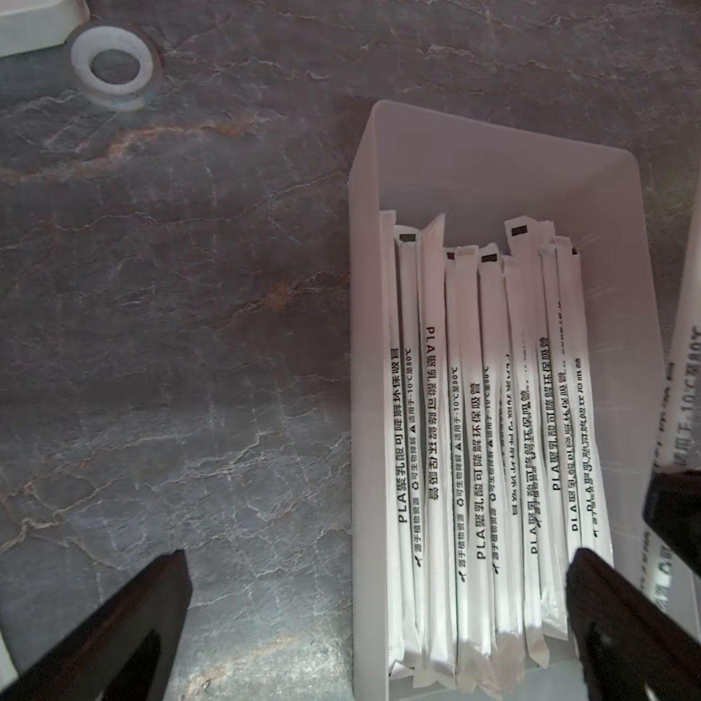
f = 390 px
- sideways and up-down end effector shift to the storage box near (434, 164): Right: 39 mm, then up: 72 mm.
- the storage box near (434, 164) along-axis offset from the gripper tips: 209 mm.
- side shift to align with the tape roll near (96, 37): Left: 154 mm.
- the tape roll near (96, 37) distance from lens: 217 mm.
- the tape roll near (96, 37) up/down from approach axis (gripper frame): Up: 133 mm.
